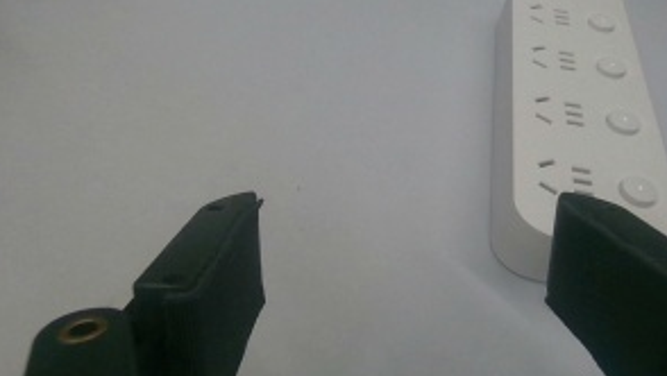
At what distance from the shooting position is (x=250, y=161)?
0.775 ft

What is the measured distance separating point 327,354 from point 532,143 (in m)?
0.12

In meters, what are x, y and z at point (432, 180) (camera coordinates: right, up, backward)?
(0.047, 0.004, -0.234)

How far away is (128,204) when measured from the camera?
217 mm

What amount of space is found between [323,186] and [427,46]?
13.0 centimetres

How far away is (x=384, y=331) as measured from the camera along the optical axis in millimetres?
184

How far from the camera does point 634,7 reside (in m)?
0.34

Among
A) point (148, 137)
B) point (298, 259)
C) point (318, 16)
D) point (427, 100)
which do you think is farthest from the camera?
point (318, 16)

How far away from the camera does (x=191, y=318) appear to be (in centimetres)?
6.8

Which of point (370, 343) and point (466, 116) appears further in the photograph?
point (466, 116)

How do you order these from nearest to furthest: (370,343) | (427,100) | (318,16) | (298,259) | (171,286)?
(171,286), (370,343), (298,259), (427,100), (318,16)

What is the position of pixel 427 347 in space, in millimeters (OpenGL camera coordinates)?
(35, -59, -181)

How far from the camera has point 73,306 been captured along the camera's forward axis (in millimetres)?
186

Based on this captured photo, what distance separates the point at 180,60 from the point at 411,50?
0.14m

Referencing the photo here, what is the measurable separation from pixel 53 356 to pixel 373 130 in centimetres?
20.6

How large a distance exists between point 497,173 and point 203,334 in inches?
7.02

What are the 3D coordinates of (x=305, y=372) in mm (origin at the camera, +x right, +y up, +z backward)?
(-10, -65, -173)

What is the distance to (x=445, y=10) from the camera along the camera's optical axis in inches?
13.04

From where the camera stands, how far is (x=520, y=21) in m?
0.27

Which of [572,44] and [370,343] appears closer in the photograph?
[370,343]

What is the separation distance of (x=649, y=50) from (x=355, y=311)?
0.27m

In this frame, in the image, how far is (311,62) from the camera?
288 millimetres

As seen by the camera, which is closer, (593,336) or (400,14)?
(593,336)
